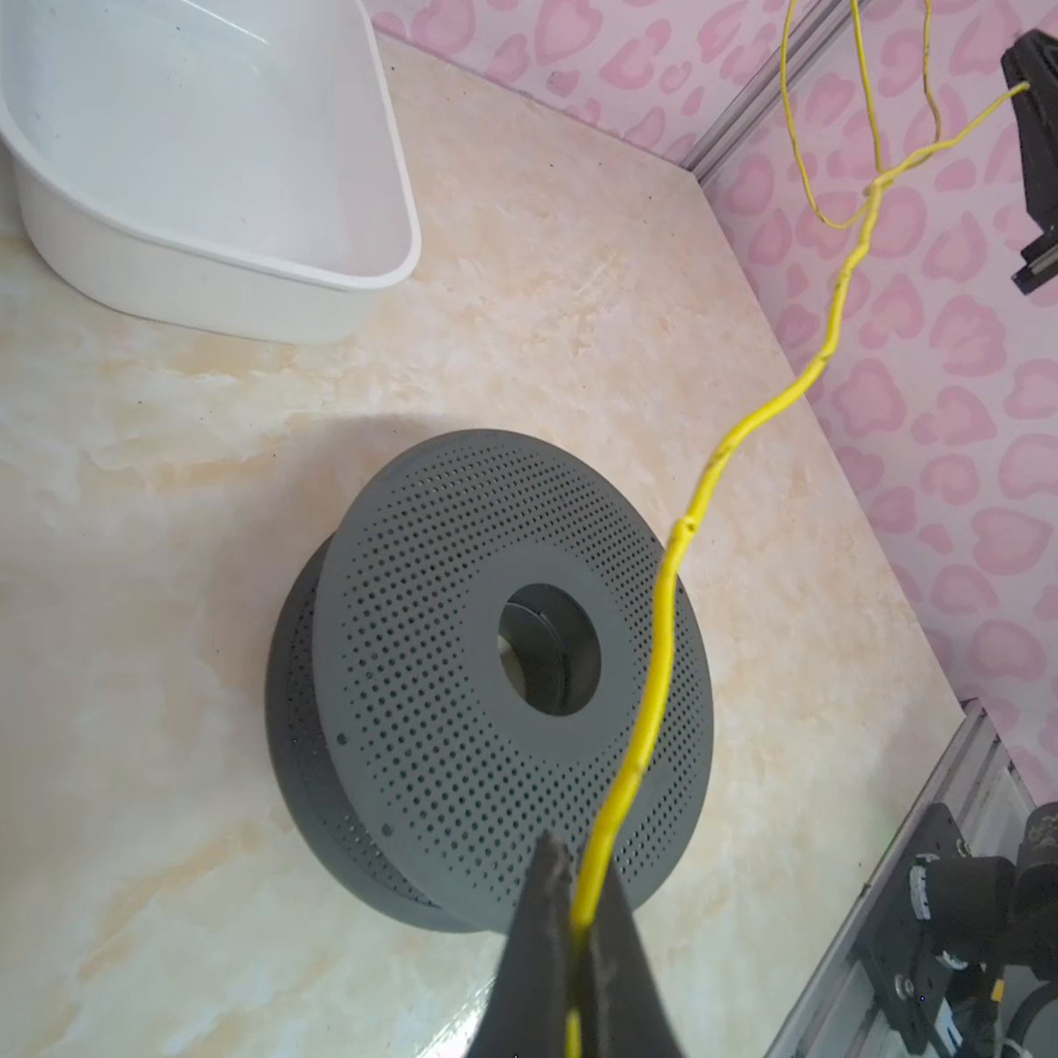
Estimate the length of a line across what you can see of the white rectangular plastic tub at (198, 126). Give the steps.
True span ≈ 16.7 cm
Edges: (16, 171), (405, 171)
Span in pixels = 405 − 16 = 389 px
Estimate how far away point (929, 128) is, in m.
0.653
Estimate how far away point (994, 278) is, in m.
0.635
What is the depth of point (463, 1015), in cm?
24.0
